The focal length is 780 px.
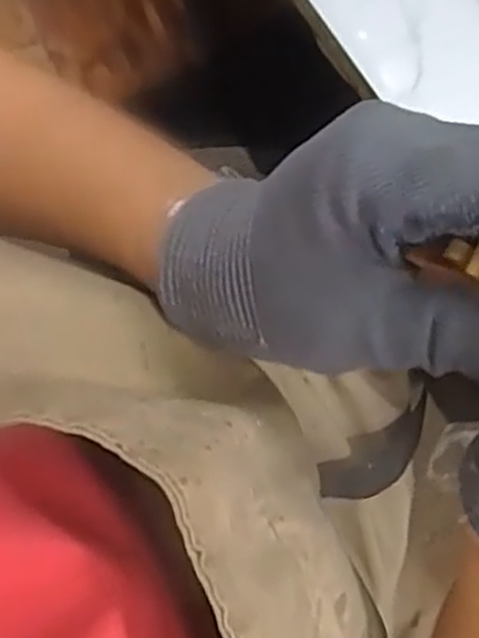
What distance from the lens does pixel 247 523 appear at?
0.705 feet

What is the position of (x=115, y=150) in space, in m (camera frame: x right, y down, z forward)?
(-0.043, -0.061, 0.278)

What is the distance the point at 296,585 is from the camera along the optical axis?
222 millimetres

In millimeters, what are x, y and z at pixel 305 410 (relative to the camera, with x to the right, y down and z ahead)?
(35, 43, 399)

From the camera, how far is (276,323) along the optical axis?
218 mm

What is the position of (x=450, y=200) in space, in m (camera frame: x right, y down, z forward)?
(0.052, -0.029, 0.182)

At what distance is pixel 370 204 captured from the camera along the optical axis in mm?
193

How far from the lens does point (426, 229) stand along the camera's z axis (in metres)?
0.192

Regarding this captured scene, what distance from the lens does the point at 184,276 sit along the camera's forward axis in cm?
24.2

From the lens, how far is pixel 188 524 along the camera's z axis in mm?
185

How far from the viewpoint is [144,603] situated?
0.211 meters

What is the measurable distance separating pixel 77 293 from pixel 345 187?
0.097 m

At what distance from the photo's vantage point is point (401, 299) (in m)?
0.203
